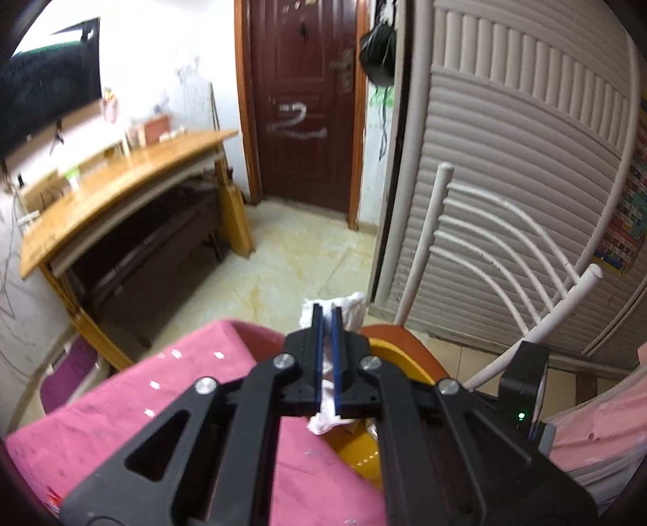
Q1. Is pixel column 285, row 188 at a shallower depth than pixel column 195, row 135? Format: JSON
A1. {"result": false}

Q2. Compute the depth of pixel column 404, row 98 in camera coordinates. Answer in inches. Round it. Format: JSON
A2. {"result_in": 22}

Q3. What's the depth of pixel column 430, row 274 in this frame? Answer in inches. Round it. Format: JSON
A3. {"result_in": 34}

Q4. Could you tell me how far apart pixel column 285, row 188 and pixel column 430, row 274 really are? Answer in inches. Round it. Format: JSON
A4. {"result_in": 52}

